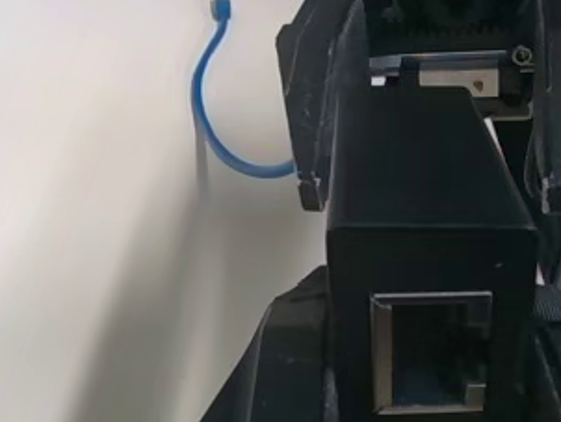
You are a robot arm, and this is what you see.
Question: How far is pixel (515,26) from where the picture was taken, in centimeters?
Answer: The depth is 15.8cm.

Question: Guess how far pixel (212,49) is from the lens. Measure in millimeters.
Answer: Looks like 468mm.

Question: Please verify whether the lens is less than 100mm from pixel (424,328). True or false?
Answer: True

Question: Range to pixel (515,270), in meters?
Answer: It's about 0.068m away.

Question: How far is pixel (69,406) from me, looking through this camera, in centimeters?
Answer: The depth is 21.6cm.

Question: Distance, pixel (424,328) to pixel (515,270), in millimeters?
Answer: About 11mm.

